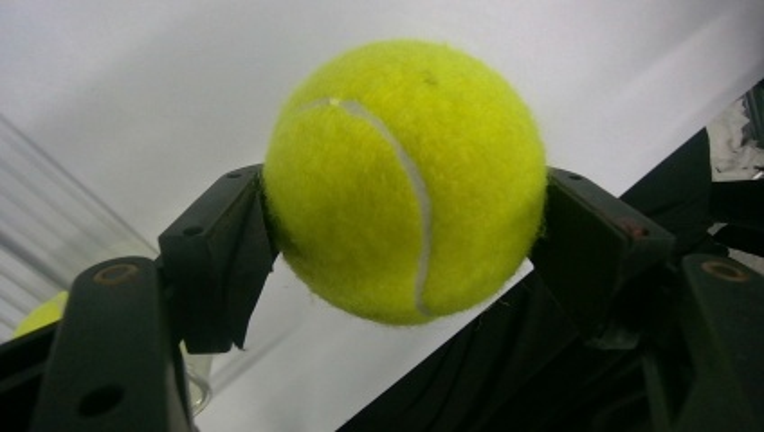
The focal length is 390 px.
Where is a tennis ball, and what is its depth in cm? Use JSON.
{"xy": [404, 170], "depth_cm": 8.0}
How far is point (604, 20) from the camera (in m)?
0.250
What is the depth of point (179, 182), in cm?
20.5
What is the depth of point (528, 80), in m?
0.247
